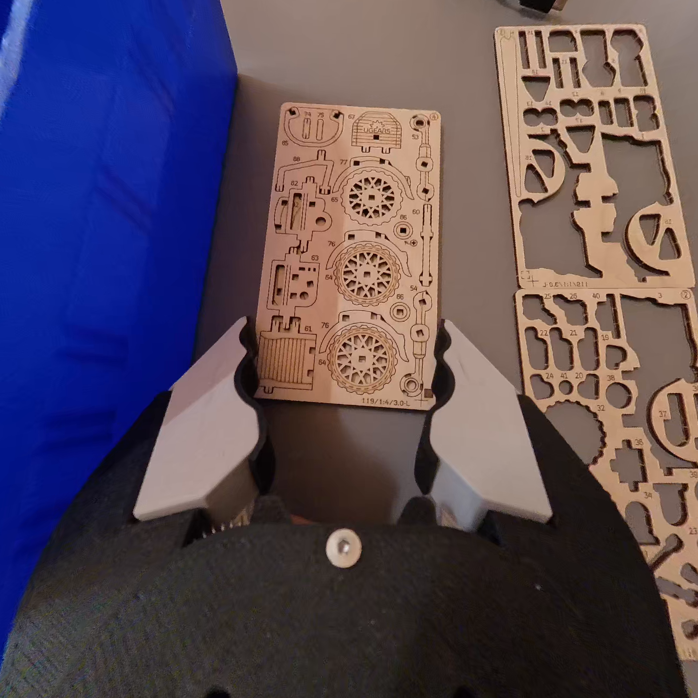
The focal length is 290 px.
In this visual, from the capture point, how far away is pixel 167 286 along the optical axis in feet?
0.388

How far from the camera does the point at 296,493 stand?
0.140 meters

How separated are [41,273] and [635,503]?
0.231 m

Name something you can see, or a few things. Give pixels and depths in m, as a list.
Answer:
- desk (468,158): 0.167 m
- blue panel (105,226): 0.083 m

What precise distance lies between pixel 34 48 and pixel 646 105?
0.897ft

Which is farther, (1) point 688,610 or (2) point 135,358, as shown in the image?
(1) point 688,610

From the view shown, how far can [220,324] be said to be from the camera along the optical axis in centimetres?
15.3

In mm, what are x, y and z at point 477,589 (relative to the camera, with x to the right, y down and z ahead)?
(20, 37, 45)

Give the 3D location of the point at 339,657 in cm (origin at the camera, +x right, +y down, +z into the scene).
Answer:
(-0.1, 4.1, 3.9)

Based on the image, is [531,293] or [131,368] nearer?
[131,368]

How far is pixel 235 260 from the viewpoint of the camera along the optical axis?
15.8 cm

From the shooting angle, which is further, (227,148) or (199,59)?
(227,148)

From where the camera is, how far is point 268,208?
0.163 meters

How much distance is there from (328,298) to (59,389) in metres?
0.104

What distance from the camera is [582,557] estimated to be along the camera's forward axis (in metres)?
0.053

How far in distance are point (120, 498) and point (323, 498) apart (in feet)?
0.310

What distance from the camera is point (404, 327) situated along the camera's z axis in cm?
14.6

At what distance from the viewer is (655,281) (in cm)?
15.1
